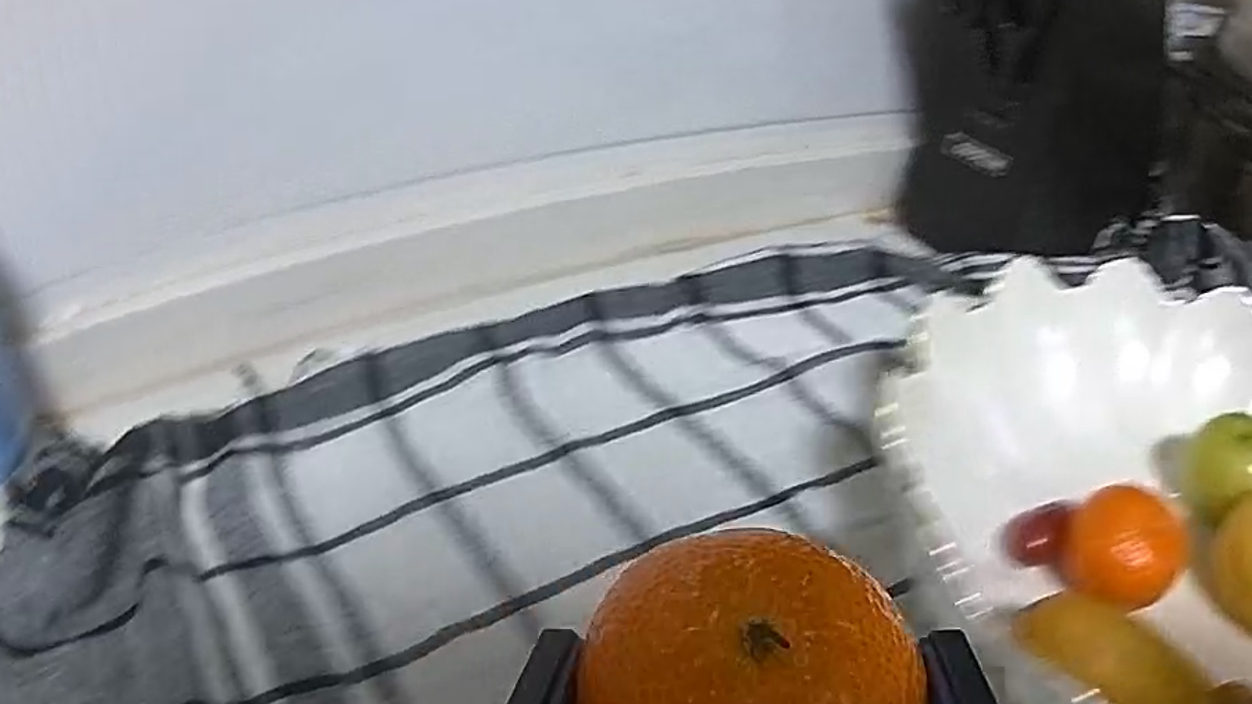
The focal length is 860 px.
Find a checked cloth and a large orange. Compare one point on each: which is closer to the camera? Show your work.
Checked cloth: pixel (316, 545), depth ≈ 28.6 cm
Large orange: pixel (752, 697), depth ≈ 9.3 cm
Depths: 9.3 < 28.6
Closer to the camera: large orange
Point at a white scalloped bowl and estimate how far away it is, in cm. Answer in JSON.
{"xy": [1108, 350], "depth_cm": 36.8}
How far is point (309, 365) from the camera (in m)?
0.351
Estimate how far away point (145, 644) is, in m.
0.235
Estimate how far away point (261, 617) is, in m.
0.259
